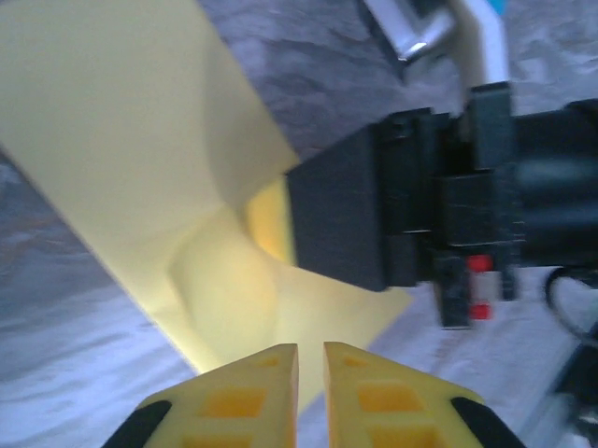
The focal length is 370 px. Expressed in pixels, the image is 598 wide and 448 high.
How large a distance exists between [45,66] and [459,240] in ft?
0.520

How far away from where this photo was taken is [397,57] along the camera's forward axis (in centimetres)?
13.7

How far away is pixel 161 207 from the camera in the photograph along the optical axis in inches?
6.09

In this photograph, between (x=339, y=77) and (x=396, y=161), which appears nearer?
(x=396, y=161)

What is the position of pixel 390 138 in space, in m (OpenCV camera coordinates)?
(0.030, -0.030, 0.128)

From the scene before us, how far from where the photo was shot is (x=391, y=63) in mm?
152

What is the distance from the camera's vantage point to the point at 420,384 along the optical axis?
68 millimetres

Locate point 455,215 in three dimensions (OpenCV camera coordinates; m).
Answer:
(0.041, -0.003, 0.099)

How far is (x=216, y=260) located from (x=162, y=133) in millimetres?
60

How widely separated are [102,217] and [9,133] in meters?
0.042

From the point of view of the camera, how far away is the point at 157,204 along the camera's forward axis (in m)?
0.154

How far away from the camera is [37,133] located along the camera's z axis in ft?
0.444

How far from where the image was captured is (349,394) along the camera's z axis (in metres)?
0.066

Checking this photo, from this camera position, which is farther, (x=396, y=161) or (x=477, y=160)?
(x=396, y=161)

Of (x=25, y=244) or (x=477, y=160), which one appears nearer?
(x=477, y=160)

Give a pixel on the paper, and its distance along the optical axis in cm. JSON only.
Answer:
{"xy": [121, 140], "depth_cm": 14.8}

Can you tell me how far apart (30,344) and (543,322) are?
31.9 centimetres

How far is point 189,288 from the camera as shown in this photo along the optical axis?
0.523ft
